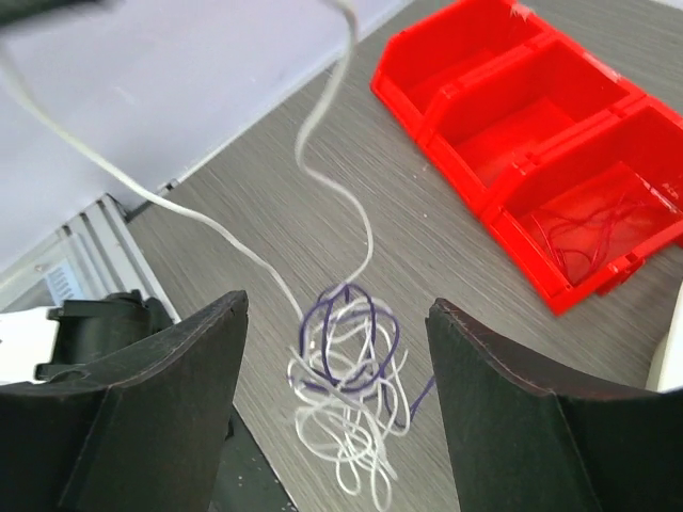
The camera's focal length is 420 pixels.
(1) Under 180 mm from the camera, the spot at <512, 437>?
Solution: Yes
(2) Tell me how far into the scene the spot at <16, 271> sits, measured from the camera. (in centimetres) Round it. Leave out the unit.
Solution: 58
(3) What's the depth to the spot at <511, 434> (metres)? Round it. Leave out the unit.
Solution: 0.08
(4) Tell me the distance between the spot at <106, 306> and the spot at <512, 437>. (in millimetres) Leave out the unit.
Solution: 352
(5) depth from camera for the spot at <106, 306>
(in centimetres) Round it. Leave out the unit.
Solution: 34
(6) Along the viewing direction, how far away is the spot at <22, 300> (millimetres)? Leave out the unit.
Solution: 554
